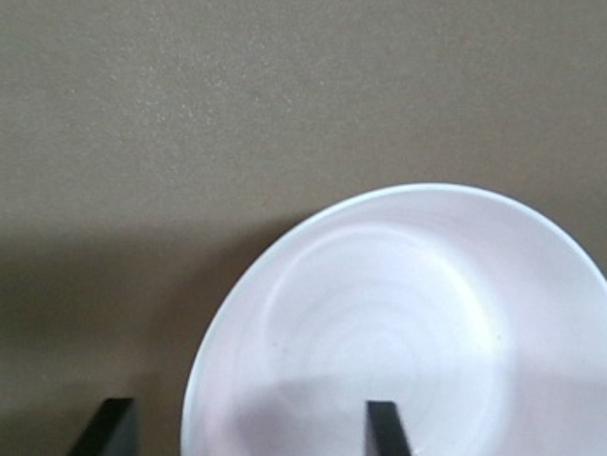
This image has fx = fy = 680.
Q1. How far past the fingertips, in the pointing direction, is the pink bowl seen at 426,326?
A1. Looks like 4.0cm.

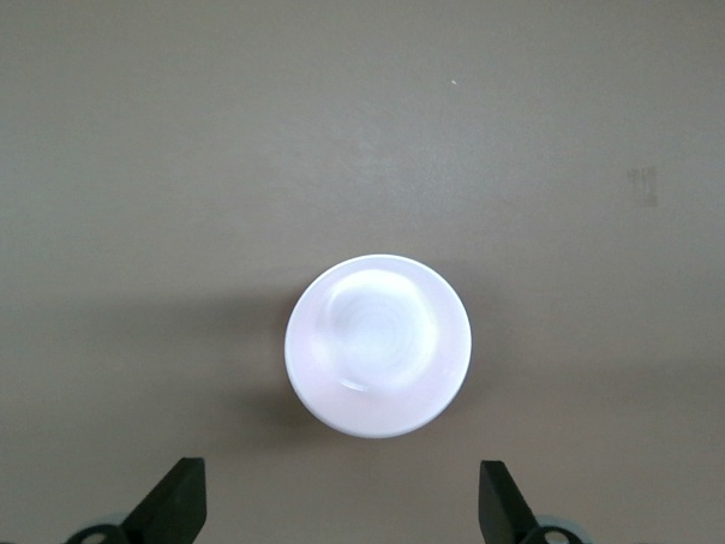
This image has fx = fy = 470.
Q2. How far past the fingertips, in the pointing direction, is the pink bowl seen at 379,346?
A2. Looks like 17.1cm.

